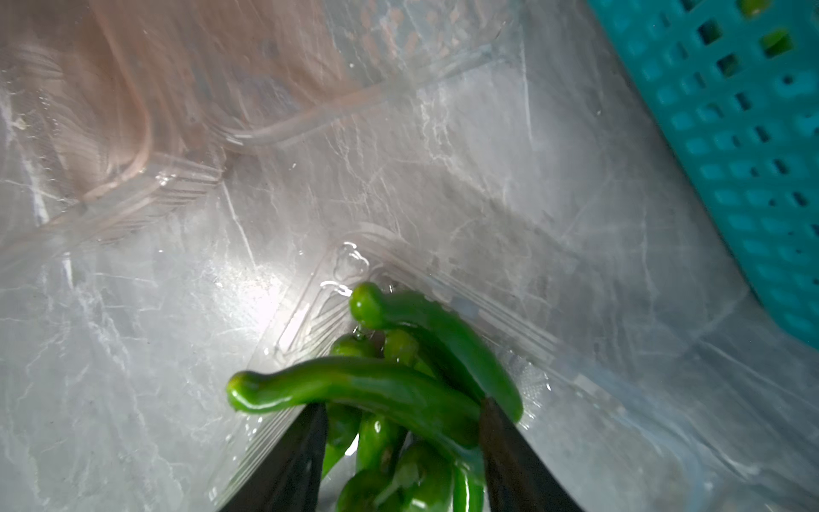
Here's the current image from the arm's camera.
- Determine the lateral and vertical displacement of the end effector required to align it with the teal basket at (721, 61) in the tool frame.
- right 0.099 m / up 0.097 m
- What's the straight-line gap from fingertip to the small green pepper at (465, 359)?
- 0.031 m
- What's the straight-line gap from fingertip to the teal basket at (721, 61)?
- 0.145 m
